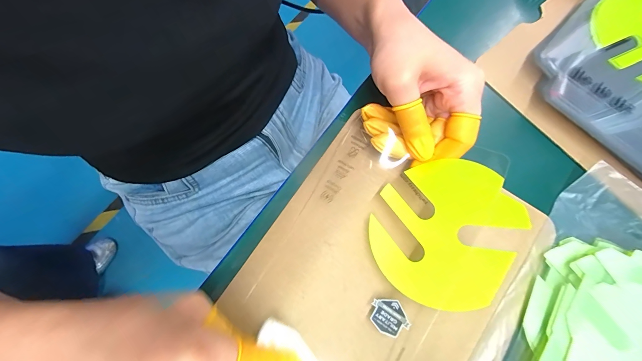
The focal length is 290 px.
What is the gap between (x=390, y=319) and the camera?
0.646ft

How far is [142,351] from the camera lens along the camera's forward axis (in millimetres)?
143

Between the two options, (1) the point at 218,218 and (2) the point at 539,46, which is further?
(1) the point at 218,218

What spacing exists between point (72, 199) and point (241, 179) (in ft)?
2.796

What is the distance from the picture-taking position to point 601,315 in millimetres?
200

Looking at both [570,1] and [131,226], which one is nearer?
[570,1]

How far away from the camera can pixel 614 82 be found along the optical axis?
248 mm

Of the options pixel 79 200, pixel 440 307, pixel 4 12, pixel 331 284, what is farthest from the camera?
pixel 79 200

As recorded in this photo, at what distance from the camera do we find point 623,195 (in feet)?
0.755

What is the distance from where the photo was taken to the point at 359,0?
0.249 meters

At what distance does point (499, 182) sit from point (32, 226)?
1083 millimetres

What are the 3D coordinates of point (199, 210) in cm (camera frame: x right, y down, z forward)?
(-15.2, 3.7, 36.8)

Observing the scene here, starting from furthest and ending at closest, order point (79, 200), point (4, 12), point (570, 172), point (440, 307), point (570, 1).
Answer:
point (79, 200)
point (570, 1)
point (570, 172)
point (440, 307)
point (4, 12)

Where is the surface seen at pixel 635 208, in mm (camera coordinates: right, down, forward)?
(246, 22, 230)

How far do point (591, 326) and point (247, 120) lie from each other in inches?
13.09

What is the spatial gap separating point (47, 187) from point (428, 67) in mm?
1101

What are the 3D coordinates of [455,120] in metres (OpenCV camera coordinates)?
(0.092, -0.041, 0.201)

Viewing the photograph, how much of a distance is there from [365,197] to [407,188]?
1.33 inches

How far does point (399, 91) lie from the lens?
193mm

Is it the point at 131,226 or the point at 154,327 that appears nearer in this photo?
the point at 154,327

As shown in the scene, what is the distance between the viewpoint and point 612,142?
9.26 inches

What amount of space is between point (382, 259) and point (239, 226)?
0.749 feet

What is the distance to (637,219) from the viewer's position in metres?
0.231
